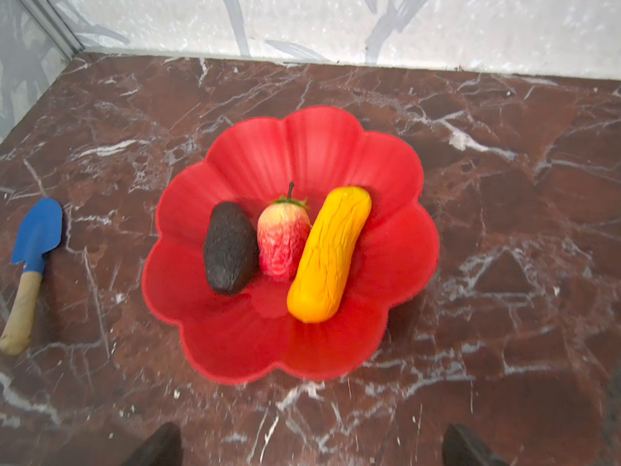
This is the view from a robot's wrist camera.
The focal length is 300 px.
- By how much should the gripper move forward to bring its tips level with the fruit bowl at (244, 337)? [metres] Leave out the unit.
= 0.143
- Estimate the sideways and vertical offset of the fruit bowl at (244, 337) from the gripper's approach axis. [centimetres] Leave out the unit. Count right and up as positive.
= [-5.2, -8.1]
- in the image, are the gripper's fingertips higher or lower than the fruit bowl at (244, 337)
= lower
